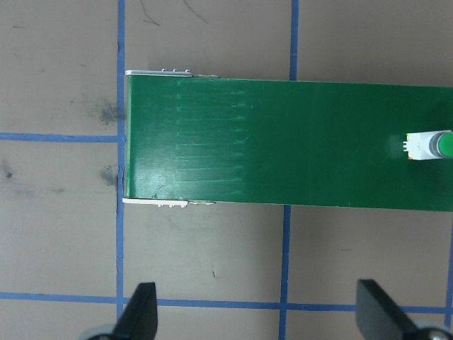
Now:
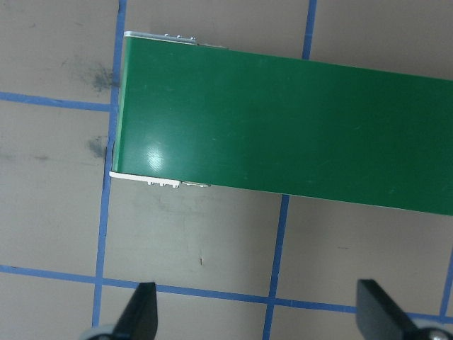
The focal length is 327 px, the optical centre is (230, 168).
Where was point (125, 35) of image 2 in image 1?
[126, 73]
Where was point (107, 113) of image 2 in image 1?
[116, 144]
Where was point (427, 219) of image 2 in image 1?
[424, 216]
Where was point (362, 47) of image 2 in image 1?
[345, 61]
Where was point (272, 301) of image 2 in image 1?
[284, 306]
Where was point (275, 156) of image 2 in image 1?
[272, 170]
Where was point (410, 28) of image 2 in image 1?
[388, 39]
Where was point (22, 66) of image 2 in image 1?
[34, 108]
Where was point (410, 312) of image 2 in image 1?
[417, 306]
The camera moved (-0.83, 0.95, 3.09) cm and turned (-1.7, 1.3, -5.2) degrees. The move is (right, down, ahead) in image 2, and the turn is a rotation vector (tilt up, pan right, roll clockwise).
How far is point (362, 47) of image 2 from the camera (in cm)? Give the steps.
Same point in image 1: (345, 61)
Lens distortion: small
Corrected for the turn = (345, 61) rotated by (1.7, -1.3, 5.2) degrees = (347, 62)
Disparity in x = 347 − 362 = -15 px
Pixels from centre = 347 − 230 = 117 px
Depth = (focal length × move right − pixels from centre × move ahead) / disparity = (327 × (-0.83) − 117 × 3.09) / (-15) = (-271.41 − 361.53) / (-15) = -632.94 / (-15) = 42.2 cm
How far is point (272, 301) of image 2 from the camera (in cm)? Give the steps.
Same point in image 1: (284, 306)
Lens distortion: small
Corrected for the turn = (284, 306) rotated by (1.7, -1.3, 5.2) degrees = (264, 298)
Disparity in x = 264 − 272 = -8 px, too small to triangulate
Depth by eye ≈ 45.6 cm
